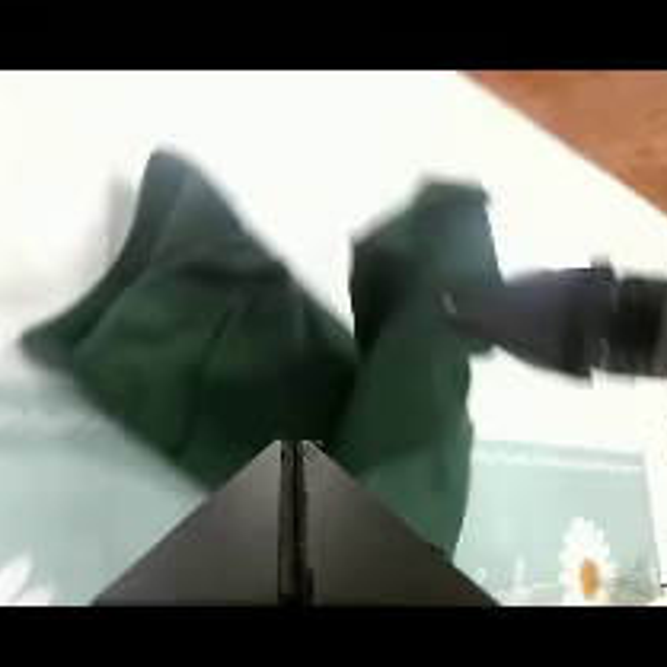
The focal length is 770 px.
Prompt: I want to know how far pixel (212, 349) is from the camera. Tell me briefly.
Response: 462 millimetres or so.

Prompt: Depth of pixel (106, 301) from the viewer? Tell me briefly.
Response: Around 415 millimetres.

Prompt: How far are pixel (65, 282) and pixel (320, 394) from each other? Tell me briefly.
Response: Around 193 millimetres, point to point.

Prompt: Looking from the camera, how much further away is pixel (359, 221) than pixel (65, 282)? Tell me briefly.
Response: 204 millimetres farther.

